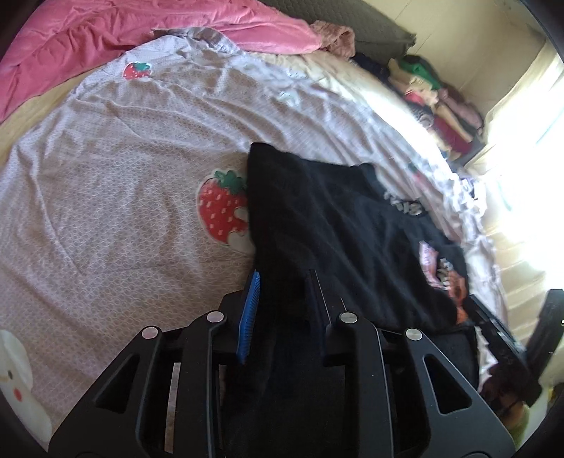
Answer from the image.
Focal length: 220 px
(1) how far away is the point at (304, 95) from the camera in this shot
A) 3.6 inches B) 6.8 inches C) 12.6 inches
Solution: C) 12.6 inches
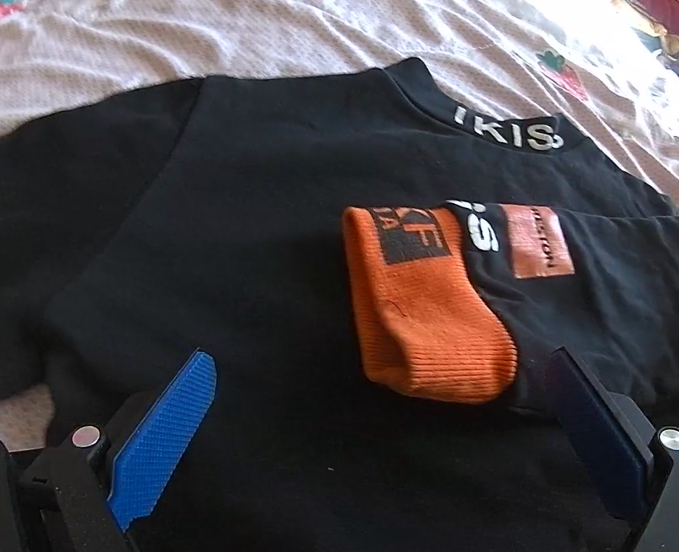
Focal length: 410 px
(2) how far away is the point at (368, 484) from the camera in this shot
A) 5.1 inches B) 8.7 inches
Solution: A) 5.1 inches
